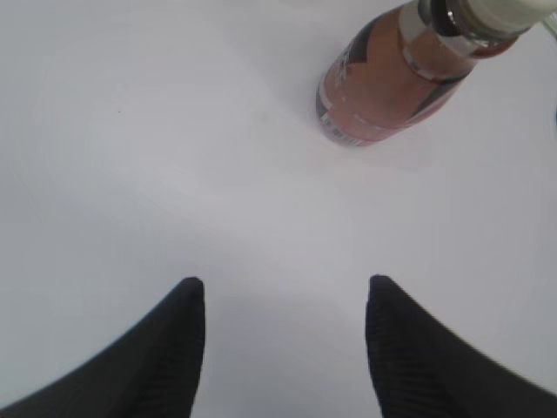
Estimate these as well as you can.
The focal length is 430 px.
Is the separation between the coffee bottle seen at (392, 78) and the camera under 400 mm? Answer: Yes
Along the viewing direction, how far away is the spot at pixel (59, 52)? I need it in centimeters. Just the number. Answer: 25.3
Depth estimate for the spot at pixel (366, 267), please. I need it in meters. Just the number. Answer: 0.279
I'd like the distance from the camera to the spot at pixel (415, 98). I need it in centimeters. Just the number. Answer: 19.3
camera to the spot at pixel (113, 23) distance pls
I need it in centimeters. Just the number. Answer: 26.0
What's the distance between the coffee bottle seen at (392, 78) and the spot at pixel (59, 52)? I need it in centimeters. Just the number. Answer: 19.2
